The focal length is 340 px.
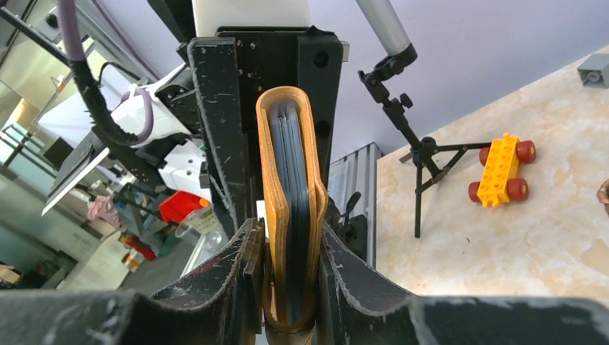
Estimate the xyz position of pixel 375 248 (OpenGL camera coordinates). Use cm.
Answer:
(10.8, -11.6, -52.2)

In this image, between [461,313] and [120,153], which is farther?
[120,153]

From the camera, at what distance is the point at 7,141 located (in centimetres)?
392.7

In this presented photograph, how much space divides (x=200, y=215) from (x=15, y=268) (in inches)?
188.43

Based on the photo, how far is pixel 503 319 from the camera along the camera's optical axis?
0.106ft

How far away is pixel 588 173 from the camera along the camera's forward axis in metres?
0.38

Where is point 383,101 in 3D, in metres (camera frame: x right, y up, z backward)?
(0.104, 0.093, -0.456)

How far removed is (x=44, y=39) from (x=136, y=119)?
1.223 ft

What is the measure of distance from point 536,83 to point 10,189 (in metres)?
5.31

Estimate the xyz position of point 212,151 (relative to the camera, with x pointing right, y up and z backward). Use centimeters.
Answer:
(-4.5, 1.0, -16.7)

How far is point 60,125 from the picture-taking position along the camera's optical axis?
118.59 inches

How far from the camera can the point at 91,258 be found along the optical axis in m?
4.00

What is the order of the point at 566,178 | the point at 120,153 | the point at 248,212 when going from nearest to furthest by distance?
the point at 248,212, the point at 566,178, the point at 120,153

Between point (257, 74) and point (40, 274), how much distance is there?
5415 mm

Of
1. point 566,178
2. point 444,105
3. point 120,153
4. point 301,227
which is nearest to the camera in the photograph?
point 301,227

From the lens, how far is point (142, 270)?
3.79 m

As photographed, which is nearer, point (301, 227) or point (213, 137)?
point (301, 227)

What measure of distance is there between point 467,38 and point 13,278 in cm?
520.9

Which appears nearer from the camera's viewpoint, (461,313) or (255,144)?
(461,313)

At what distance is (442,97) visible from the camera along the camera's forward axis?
25.53 inches

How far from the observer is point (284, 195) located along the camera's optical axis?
11.1 centimetres

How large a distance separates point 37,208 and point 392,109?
5.11 metres

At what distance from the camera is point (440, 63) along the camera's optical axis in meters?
0.61
